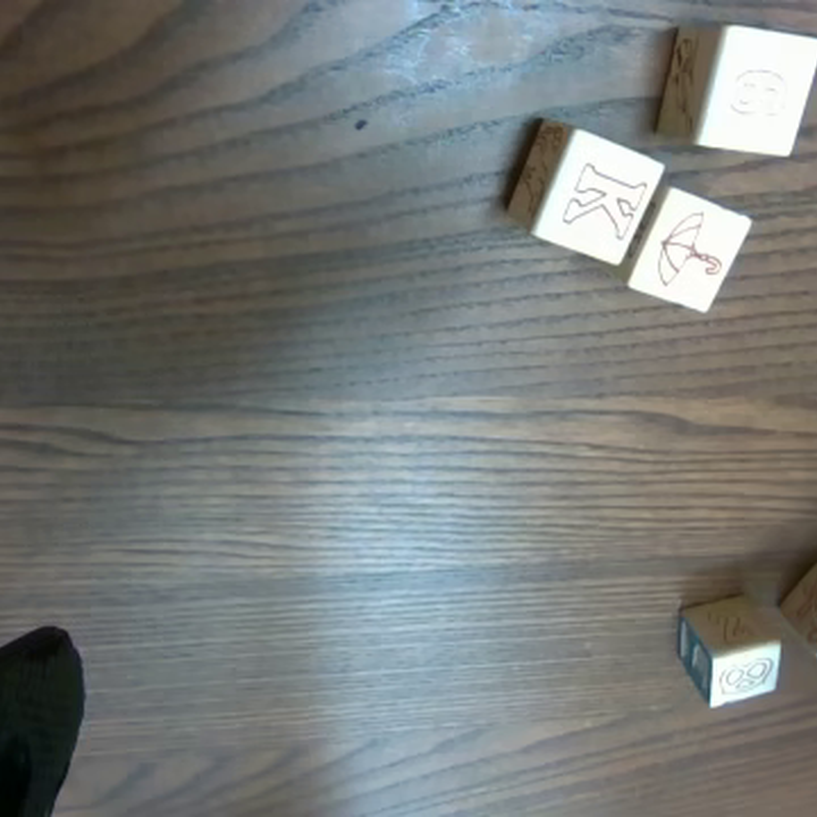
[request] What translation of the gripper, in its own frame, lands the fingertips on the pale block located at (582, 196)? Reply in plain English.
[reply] 34 mm right, 36 mm up and 135 mm forward in the hand's frame.
